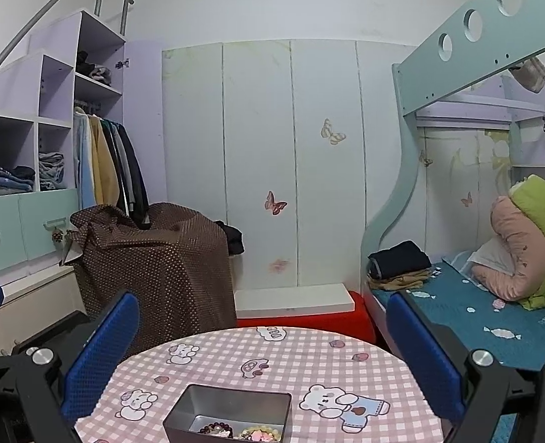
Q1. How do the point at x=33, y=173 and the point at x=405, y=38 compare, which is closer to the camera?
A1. point at x=33, y=173

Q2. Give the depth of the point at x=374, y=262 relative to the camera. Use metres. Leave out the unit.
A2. 1.53

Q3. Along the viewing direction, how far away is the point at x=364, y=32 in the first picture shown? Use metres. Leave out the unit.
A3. 1.56

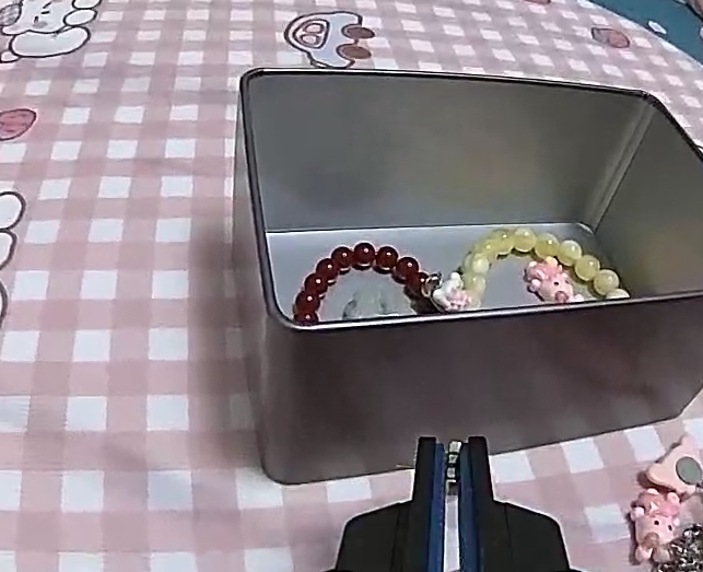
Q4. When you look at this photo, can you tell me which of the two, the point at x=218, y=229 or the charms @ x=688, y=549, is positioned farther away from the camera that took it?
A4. point at x=218, y=229

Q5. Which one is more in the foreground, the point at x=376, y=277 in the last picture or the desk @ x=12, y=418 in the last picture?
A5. desk @ x=12, y=418 in the last picture

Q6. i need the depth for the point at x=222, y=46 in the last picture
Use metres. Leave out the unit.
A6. 0.32

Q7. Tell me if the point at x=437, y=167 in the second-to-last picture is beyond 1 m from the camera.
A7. yes

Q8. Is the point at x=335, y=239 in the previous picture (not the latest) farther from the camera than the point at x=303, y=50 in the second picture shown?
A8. yes

